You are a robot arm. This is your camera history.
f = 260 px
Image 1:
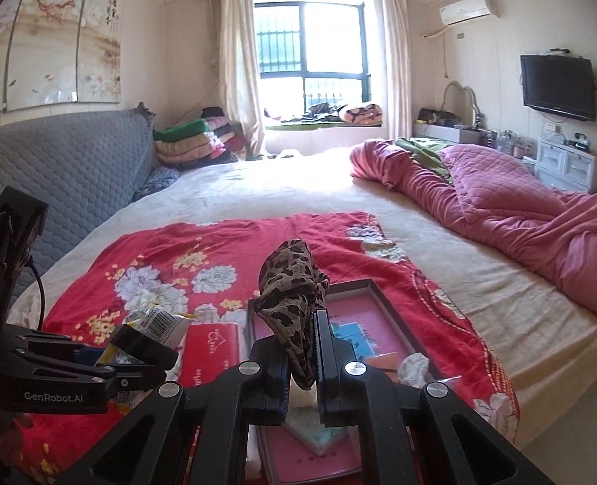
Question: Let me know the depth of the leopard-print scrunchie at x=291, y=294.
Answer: 0.10 m

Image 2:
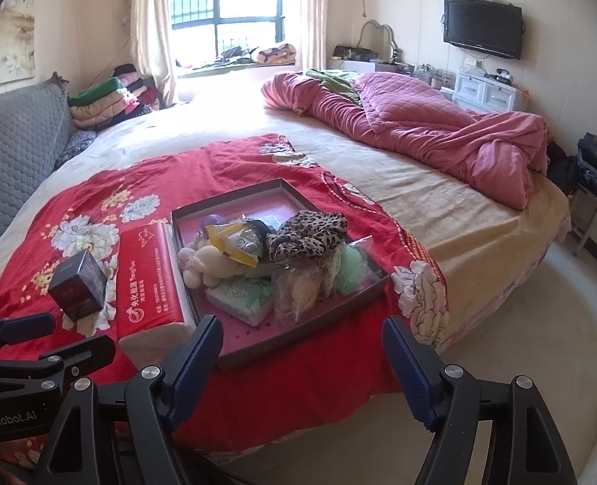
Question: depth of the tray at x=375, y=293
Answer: 0.31 m

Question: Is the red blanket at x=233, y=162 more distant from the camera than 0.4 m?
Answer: yes

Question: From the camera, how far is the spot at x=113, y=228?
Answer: 0.45 m

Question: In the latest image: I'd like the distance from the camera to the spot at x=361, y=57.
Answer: 2.59 m

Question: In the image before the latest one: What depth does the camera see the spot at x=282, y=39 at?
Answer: 2.84 m

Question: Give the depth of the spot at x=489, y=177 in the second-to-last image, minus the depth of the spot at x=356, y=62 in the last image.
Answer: -1.72 m

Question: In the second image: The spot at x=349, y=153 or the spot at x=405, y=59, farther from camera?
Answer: the spot at x=405, y=59

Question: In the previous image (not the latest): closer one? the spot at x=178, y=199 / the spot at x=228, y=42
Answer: the spot at x=178, y=199

